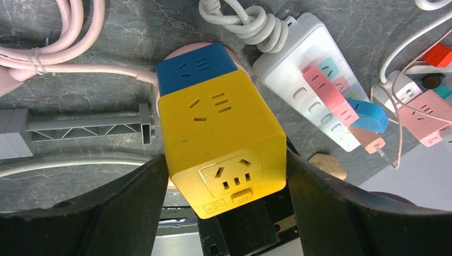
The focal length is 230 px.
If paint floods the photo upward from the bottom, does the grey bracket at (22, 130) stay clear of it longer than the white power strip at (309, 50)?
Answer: no
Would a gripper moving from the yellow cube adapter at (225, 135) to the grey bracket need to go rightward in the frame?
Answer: no
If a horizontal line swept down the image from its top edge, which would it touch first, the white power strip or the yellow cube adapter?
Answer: the white power strip
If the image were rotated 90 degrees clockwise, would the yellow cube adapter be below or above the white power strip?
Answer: above
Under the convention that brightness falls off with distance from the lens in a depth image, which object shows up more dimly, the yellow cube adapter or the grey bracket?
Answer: the grey bracket
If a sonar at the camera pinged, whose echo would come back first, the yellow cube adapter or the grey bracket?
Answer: the yellow cube adapter
